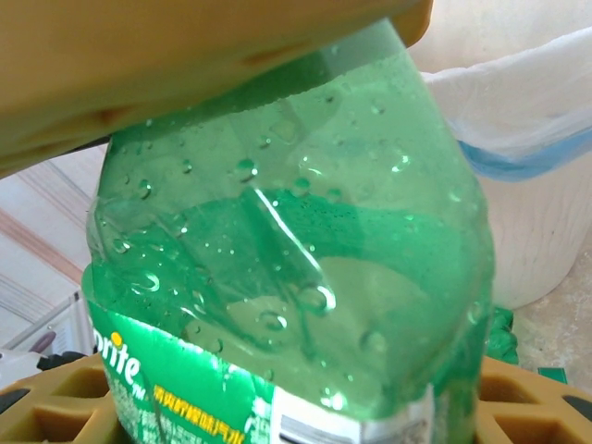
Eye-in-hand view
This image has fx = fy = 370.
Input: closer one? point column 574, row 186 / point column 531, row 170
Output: point column 531, row 170
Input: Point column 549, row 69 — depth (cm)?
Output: 17
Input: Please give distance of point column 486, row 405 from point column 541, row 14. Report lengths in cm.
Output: 41
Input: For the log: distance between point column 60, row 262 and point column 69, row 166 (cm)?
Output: 19
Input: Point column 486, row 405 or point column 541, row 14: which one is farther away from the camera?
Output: point column 541, row 14
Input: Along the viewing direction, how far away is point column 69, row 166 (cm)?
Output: 60
